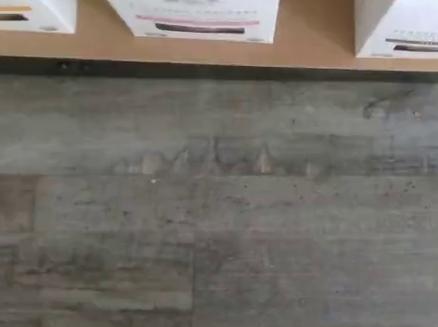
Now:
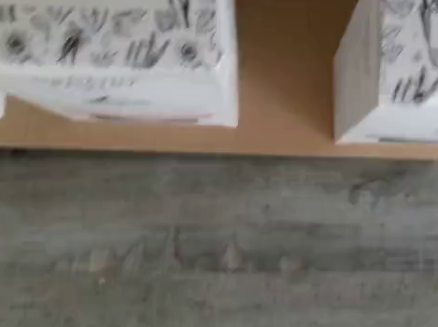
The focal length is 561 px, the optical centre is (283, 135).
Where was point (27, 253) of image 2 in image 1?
[89, 158]
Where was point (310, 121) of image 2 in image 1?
[335, 39]
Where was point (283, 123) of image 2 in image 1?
[312, 40]
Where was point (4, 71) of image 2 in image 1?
out of view
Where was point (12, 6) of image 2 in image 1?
out of view
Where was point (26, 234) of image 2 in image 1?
[87, 142]
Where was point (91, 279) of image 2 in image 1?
[145, 180]
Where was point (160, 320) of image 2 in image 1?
[204, 214]
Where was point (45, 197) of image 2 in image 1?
[103, 110]
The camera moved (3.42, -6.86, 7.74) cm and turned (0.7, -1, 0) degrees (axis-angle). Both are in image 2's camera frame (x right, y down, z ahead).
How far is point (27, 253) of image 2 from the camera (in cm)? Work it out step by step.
Same point in image 1: (89, 158)
Lens distortion: small
With the camera's turn undone = (89, 158) rotated by (-0.7, 1, 0) degrees = (100, 165)
Shift in y = 165 - 253 = -88 px
Pixels from centre = 165 - 135 = 30 px
Depth = (focal length * move down - pixels from centre * move ahead) / shift = (561 * (-6.86) - 30 * 7.74) / (-88) = (-3848.46 - 232.2) / (-88) = -4080.66 / (-88) = 46.4 cm
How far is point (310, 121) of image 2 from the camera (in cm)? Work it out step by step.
Same point in image 1: (335, 39)
Lens distortion: small
With the camera's turn undone = (335, 39) rotated by (-0.7, 1, 0) degrees = (345, 46)
Shift in y = 46 - 121 = -75 px
Pixels from centre = 46 - 135 = -89 px
Depth = (focal length * move down - pixels from centre * move ahead) / shift = (561 * (-6.86) - (-89) * 7.74) / (-75) = (-3848.46 - (-688.86)) / (-75) = -3159.6 / (-75) = 42.1 cm
